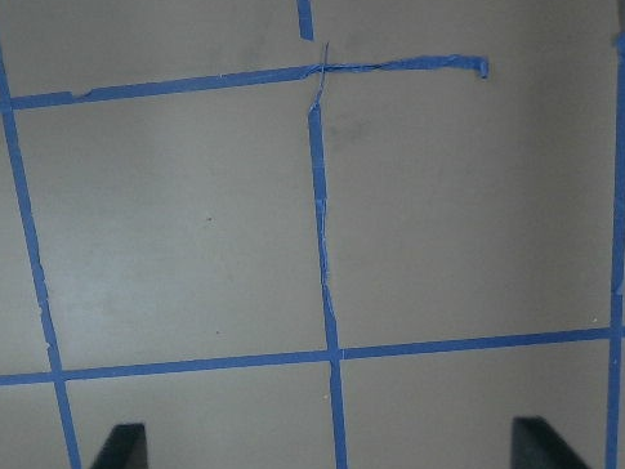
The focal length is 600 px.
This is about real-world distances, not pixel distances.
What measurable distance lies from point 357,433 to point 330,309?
12.0 centimetres

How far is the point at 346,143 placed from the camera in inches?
18.61

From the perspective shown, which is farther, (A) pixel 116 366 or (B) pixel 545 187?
(A) pixel 116 366

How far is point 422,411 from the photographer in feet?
1.752

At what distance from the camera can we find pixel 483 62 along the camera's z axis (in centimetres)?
45.8

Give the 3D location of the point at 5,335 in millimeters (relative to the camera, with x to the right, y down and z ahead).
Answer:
(-267, 88, 509)

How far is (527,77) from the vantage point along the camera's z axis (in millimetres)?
462

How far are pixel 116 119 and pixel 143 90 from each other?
0.104 ft

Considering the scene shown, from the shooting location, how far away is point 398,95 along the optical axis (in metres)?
0.464

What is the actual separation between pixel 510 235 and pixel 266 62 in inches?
9.44

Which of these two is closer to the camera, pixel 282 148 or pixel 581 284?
pixel 282 148

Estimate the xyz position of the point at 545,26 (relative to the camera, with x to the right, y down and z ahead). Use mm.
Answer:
(174, -156, 453)

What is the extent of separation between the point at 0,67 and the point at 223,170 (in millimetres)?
191

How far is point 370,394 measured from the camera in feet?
1.737

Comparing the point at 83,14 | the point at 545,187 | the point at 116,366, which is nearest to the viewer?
the point at 83,14

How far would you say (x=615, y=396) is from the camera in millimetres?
533

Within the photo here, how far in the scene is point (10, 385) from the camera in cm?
52.2

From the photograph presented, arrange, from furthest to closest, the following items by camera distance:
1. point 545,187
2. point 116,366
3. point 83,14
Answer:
1. point 116,366
2. point 545,187
3. point 83,14

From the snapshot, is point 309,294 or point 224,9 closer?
point 224,9

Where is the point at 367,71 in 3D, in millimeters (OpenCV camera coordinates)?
(42, -125, 459)

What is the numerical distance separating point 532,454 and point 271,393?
41.0 centimetres

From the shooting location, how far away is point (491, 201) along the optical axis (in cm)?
48.7

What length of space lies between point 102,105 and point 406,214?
0.257 m
